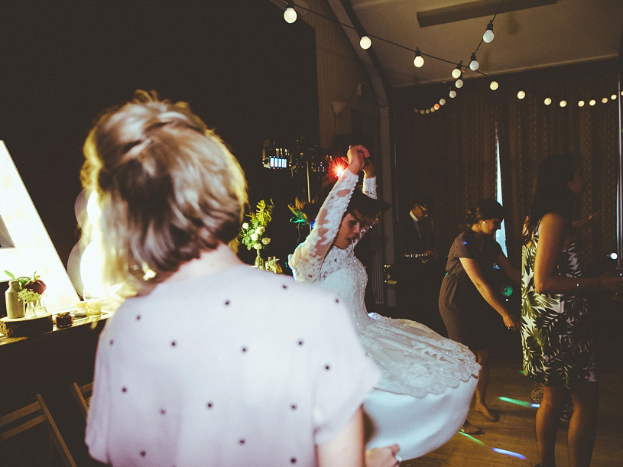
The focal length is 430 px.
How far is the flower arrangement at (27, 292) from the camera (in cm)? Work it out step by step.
Endpoints: (7, 270), (30, 313)
Actual span ≈ 25.5 cm
Apparent span = √((30 - 7)² + (313 - 270)²) = 49 px
Depth = focal length × actual span / apparent span = 430 × 25.5 / 49 = 223.8 cm
